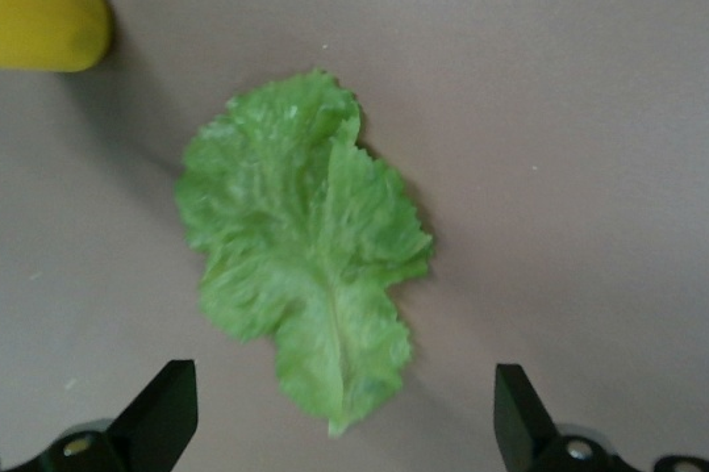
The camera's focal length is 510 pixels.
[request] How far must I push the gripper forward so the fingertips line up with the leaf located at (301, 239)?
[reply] approx. 6.4cm
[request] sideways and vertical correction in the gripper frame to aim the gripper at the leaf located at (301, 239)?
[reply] left by 2.4cm / up by 3.0cm
